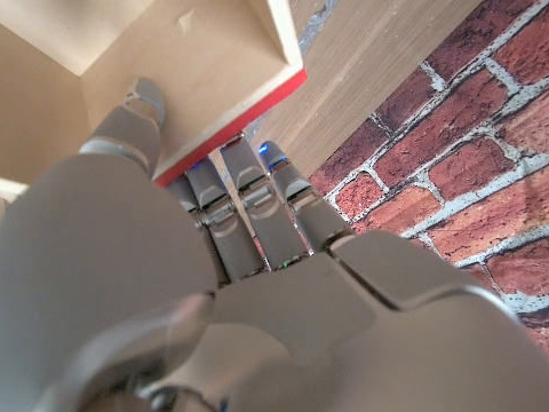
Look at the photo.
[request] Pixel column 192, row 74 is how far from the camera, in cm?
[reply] About 12.0 centimeters
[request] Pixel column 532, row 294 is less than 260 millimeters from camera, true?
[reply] No
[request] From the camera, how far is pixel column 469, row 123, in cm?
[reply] About 42.1 centimeters
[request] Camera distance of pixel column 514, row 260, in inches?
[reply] About 16.5 inches
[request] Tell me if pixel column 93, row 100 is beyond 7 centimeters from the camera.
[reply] Yes
